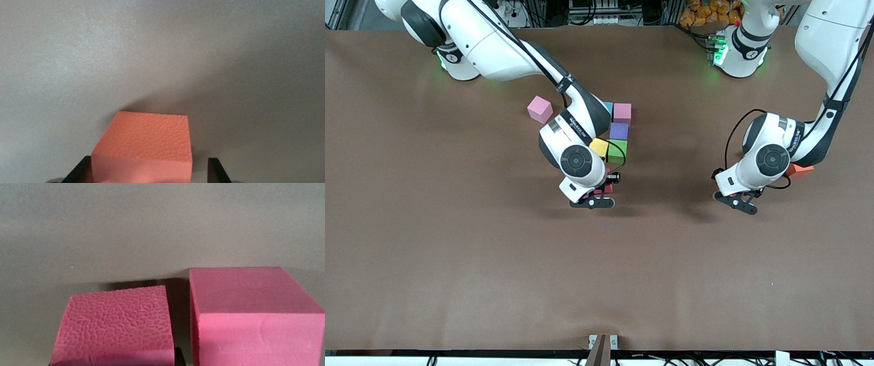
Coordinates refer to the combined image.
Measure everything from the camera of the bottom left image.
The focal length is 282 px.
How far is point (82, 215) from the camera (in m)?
0.188
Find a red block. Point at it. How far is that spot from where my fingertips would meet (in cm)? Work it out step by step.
Where the fingertips would meet: at (119, 359), depth ≈ 16.4 cm
Red block: at (115, 335), depth ≈ 14.3 cm
Ahead = object depth − fingertip depth = 14.3 − 16.4 = -2.1 cm
Right of the fingertips ≈ -0.1 cm
Down from the fingertips ≈ -2.0 cm
Straight-line distance = √(ahead² + right² + down²) = √((-2.1)² + (-0.1)² + (-2.0)²) = 2.9 cm
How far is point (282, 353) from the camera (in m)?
0.139
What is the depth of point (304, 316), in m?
0.131
